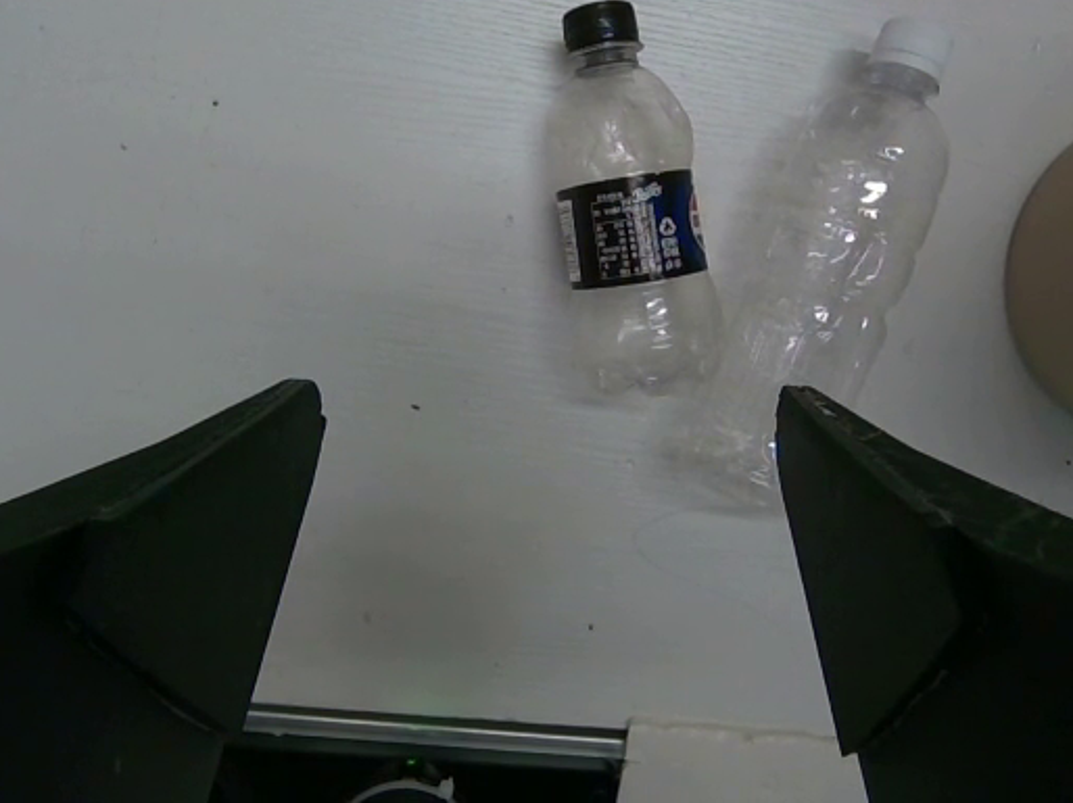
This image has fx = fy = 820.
Can I get the width of the bottle @ <618, 130>, in centimeters? A rough figure will do. -> about 5 cm
Does the width of the dark label @ <627, 228> exceed 10 cm? -> no
Report the depth value at the bottle @ <618, 130>. Use centimeters. A rough figure will do. -> about 31 cm
Please compute the straight-line distance between the white cap @ <915, 42> and the dark label @ <627, 228>. Use centimeters. A rough figure will do. -> about 14 cm
